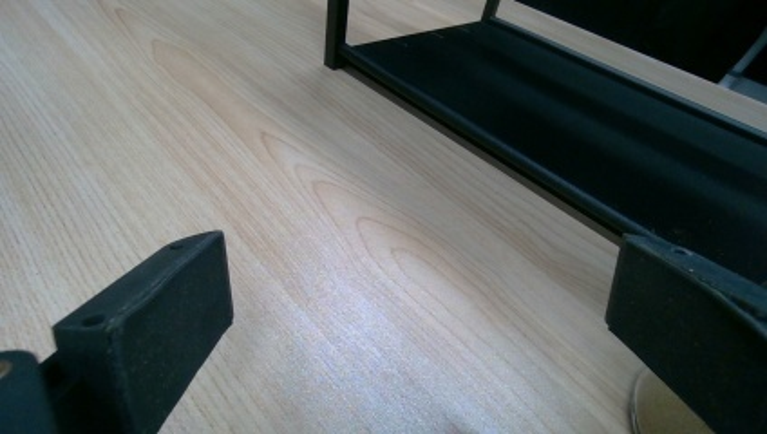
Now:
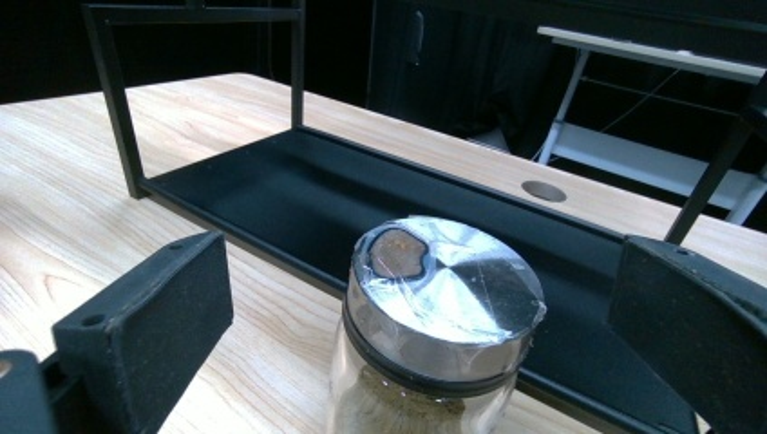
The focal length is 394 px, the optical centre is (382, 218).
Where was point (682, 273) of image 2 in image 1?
on the gripper
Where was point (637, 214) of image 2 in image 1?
out of view
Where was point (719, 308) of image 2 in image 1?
on the gripper
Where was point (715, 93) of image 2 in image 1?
out of view
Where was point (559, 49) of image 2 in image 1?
out of view
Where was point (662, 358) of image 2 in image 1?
on the gripper
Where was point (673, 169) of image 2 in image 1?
out of view
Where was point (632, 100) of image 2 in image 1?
out of view
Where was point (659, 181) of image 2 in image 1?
out of view
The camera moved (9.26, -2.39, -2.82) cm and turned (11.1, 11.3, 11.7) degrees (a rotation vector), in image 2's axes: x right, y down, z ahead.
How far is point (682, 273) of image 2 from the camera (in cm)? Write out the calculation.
Match in image 1: it moves with the camera, so can't triangulate
Estimated depth ≈ 7.4 cm
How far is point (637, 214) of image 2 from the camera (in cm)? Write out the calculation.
Match in image 1: out of view, so can't triangulate
Estimated depth ≈ 43.1 cm
